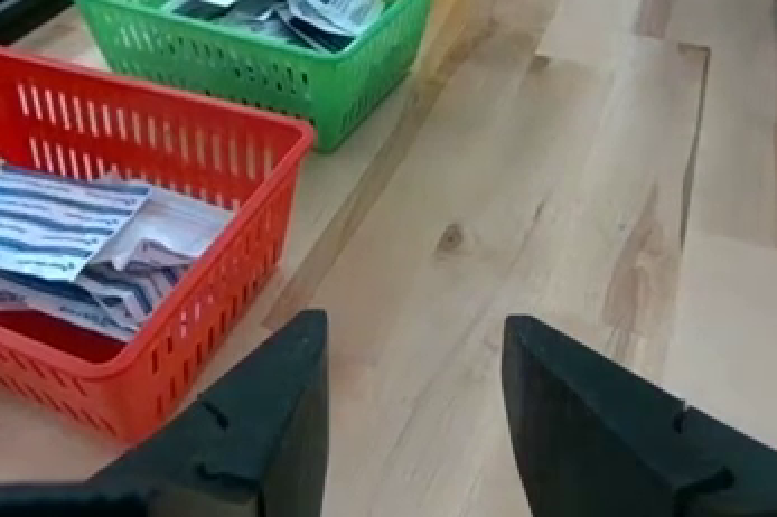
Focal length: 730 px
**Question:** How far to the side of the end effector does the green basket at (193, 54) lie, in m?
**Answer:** Left 0.084 metres.

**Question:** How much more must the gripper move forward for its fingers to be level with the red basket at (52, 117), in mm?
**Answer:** 187 millimetres.

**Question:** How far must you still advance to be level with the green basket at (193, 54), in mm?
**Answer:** 236 millimetres.

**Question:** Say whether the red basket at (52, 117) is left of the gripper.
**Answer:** Yep.

